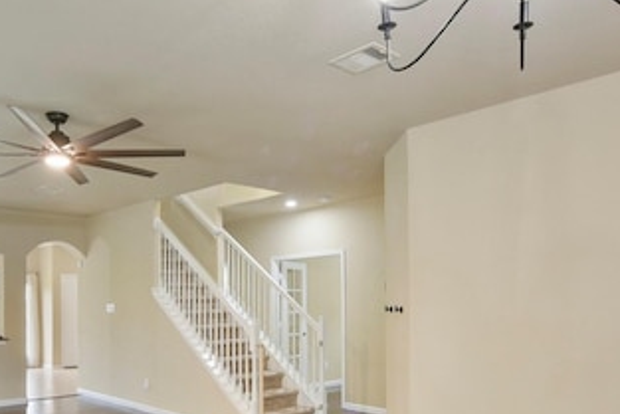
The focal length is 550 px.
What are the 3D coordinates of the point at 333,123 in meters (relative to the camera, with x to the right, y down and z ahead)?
(0.13, -0.59, 4.31)

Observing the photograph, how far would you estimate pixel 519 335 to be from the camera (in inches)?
154

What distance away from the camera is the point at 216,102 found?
3.70 metres

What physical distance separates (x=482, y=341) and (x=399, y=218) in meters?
1.19

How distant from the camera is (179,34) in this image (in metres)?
2.78

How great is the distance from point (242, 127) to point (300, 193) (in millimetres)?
2649

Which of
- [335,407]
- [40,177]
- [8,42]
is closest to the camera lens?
[8,42]

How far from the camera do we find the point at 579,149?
385cm

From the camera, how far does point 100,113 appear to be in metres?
3.72

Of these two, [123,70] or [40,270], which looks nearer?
[123,70]

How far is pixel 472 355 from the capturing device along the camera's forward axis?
160 inches

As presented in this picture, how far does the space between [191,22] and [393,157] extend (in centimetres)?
268

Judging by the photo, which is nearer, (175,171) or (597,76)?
(597,76)

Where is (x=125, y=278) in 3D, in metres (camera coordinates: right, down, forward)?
(-2.52, 0.97, 7.13)

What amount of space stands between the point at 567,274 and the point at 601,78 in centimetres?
119

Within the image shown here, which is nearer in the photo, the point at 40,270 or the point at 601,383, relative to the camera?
the point at 601,383

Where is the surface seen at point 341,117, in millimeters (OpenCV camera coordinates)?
(185, -614, 4194)

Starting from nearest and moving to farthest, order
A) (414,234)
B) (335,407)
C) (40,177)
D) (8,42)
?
1. (8,42)
2. (414,234)
3. (40,177)
4. (335,407)

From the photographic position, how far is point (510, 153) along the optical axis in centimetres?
411

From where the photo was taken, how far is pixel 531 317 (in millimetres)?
3884

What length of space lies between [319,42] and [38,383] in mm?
8521

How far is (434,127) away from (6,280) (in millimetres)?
5881

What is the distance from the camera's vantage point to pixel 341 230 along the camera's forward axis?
7541mm
